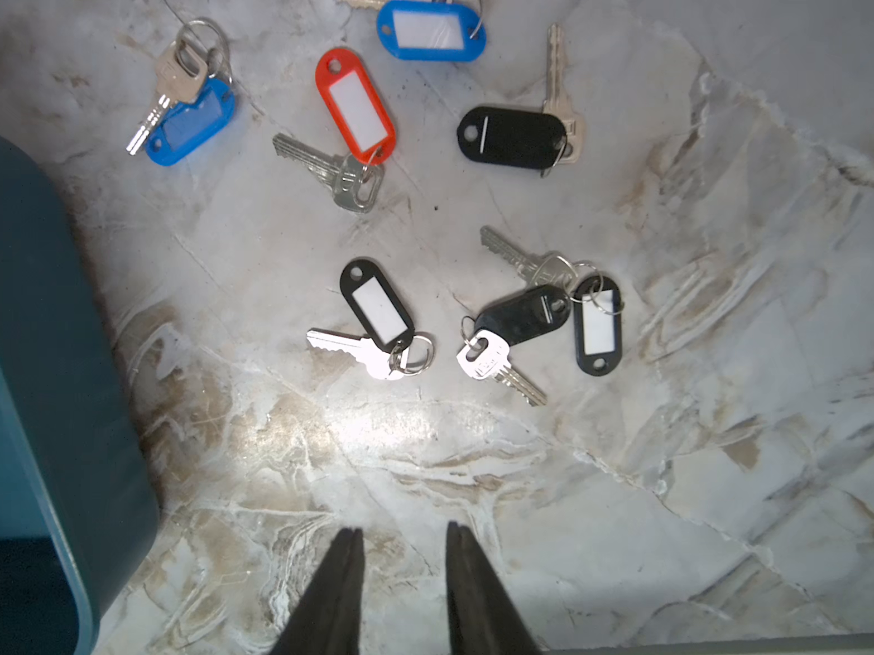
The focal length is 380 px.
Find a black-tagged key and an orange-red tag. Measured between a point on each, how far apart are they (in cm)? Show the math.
Black-tagged key: pixel (515, 138), depth ~ 16.8 cm
Orange-red tag: pixel (344, 85), depth ~ 16.7 cm
Offset across the image ~ 7.9 cm
Depth offset = 16.8 - 16.7 = 0.1 cm
Total distance = sqrt(offset across the image**2 + depth offset**2) = sqrt(7.9**2 + 0.1**2) = 7.9 cm
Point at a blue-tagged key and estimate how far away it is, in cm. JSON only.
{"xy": [426, 31], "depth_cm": 15.4}
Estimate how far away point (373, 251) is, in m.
0.185
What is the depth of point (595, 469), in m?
0.208
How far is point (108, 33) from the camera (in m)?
0.167
